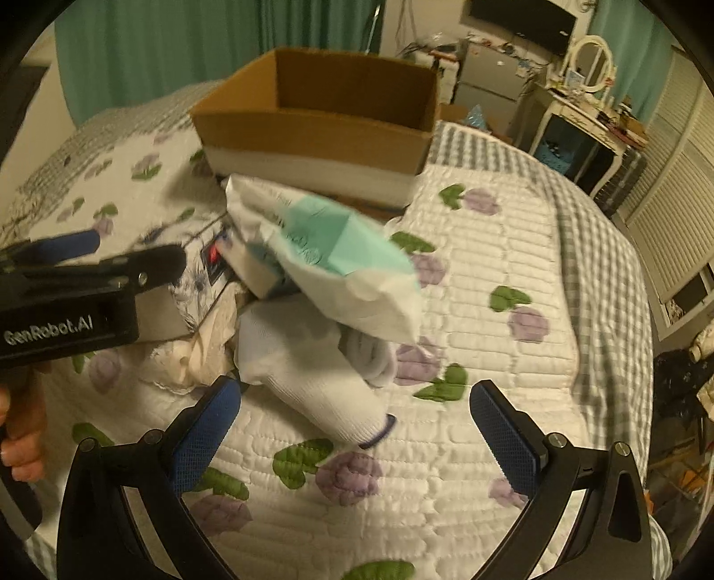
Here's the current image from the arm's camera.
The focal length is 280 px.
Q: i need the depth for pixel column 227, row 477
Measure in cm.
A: 14 cm
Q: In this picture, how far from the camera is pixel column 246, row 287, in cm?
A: 17 cm
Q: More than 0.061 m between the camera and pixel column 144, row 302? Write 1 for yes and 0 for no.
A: 1
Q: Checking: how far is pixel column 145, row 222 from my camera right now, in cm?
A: 24 cm
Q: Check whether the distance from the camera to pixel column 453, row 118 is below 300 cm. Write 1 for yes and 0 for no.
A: 1
